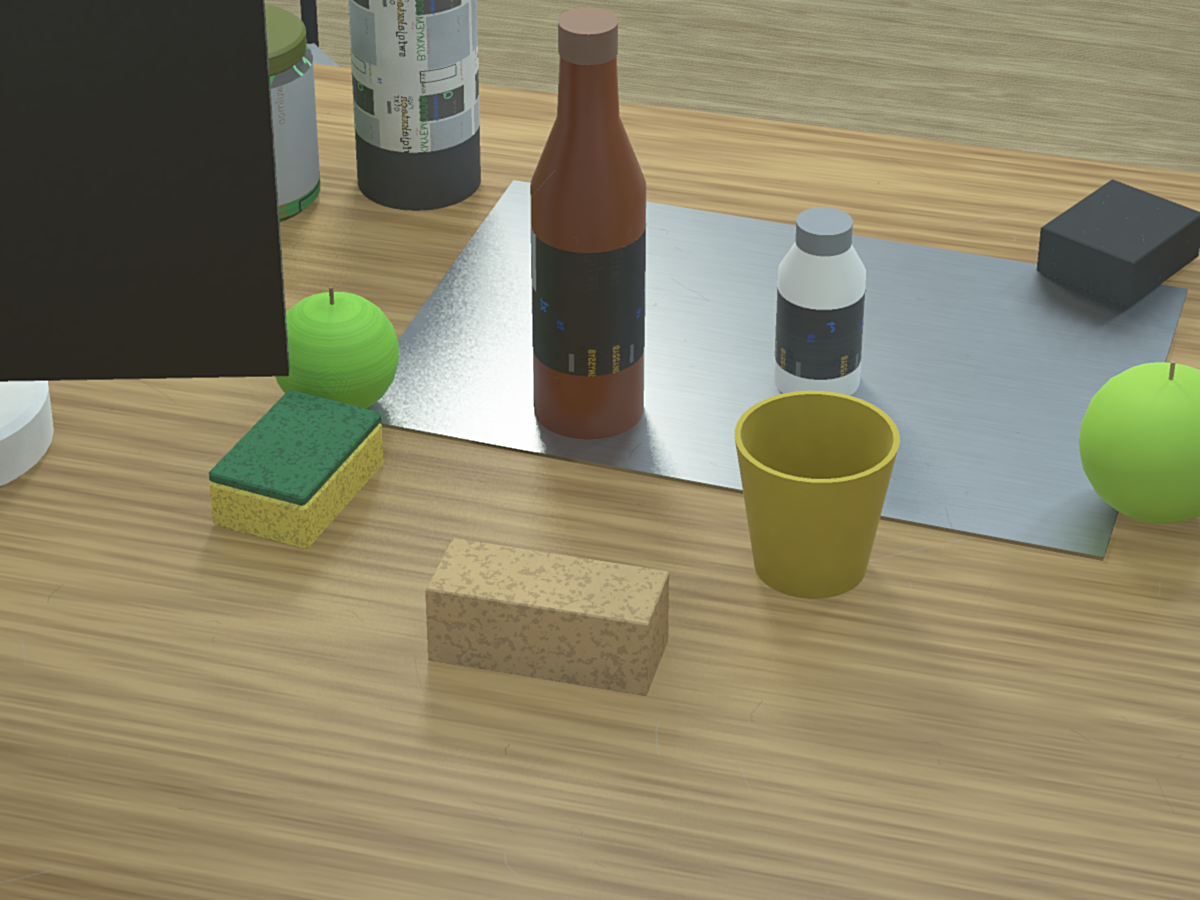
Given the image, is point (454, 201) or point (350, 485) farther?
point (454, 201)

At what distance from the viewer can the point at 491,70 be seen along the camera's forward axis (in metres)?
3.731

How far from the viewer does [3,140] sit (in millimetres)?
1303

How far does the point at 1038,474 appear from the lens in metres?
1.554

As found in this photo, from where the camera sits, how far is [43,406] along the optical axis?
1.557 m

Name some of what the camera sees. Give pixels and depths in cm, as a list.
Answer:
- sponge (296, 469): 150.2 cm
- bottle (588, 246): 151.4 cm

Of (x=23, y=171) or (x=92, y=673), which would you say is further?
(x=92, y=673)

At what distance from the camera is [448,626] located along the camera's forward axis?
1412mm

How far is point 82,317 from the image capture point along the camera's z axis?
1.356 meters

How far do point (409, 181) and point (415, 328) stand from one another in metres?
0.140

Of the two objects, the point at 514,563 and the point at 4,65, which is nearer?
the point at 4,65

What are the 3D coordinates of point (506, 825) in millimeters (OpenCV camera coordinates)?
(-42, 168, 1329)

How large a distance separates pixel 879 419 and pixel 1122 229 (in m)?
0.312

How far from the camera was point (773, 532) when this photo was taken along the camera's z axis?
144.7 centimetres

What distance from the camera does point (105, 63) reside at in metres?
1.284

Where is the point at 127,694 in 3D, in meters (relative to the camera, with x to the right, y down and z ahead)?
(-0.224, 0.116, 1.406)

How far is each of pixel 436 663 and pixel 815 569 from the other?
7.55 inches

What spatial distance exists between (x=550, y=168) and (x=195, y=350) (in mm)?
234
